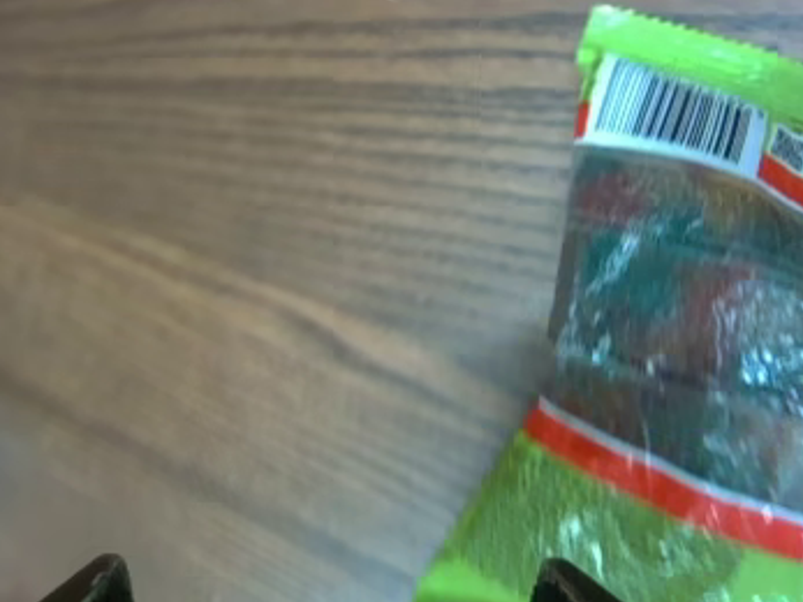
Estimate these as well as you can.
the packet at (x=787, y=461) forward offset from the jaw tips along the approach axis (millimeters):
59
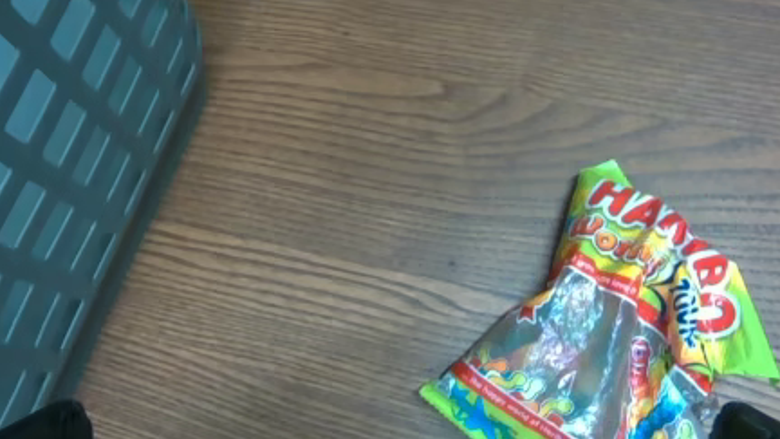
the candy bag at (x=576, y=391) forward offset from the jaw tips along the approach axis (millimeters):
135
